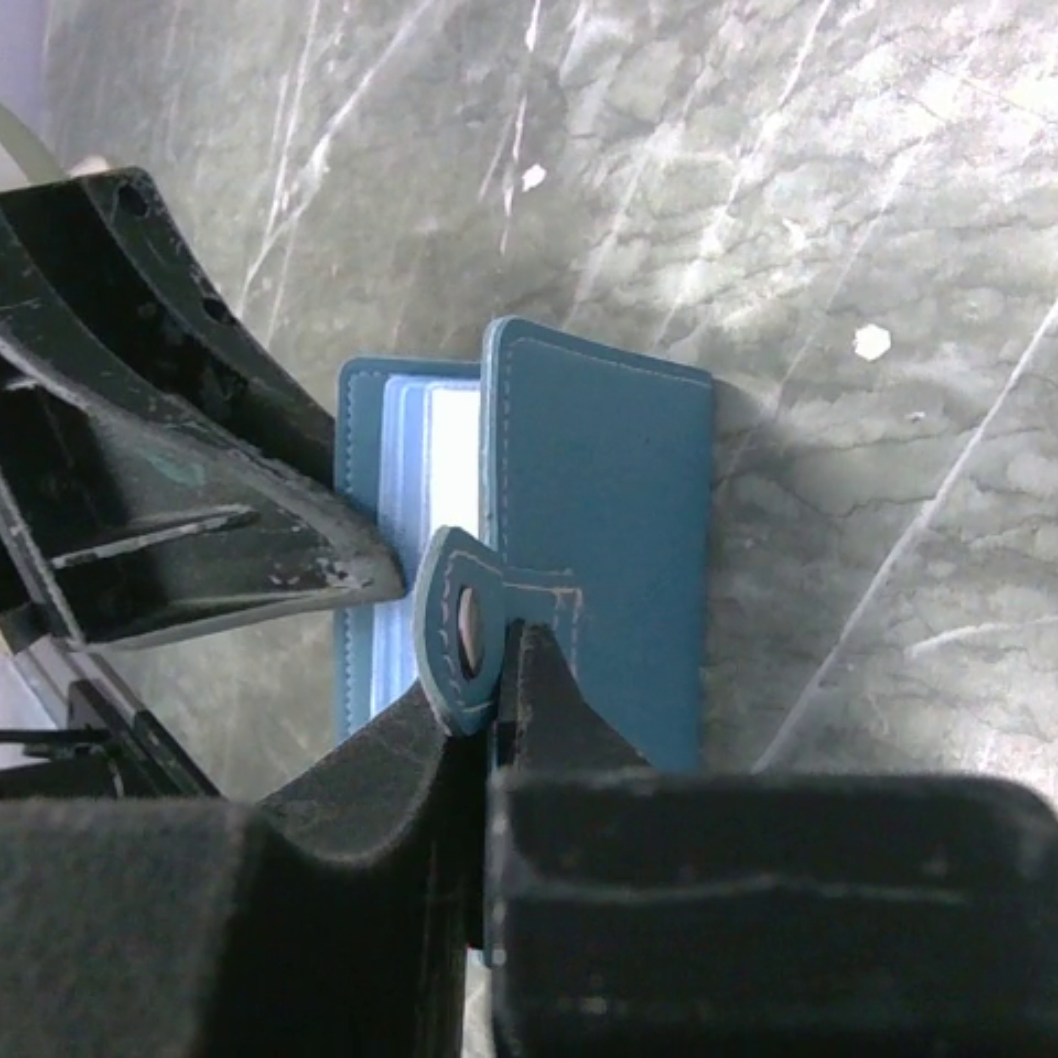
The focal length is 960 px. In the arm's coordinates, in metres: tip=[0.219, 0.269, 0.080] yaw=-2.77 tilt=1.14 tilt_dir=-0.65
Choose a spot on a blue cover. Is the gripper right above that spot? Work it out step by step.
Blue cover: at (596, 413)
Spot straight below the gripper: (785, 619)
Error right in the picture ≈ -0.006 m
Error up in the picture ≈ 0.039 m
Picture right, in the arm's axes = (cos(yaw), sin(yaw)) = (cos(-2.77), sin(-2.77)) = (-0.932, -0.363)
Picture up, in the arm's axes = (-sin(yaw), cos(yaw)) = (0.363, -0.932)
Move = error right * picture right + error up * picture up = -0.006 * (-0.932, -0.363) + 0.039 * (0.363, -0.932) = (0.020, -0.034) m
Target = tip + move = (0.219, 0.269) + (0.020, -0.034) = (0.239, 0.235) m
Length of the move = sqrt(0.020^2 + (-0.034)^2) = 0.039 m
Lined up (within 0.02 m)? 0.039 >= 0.02, so no
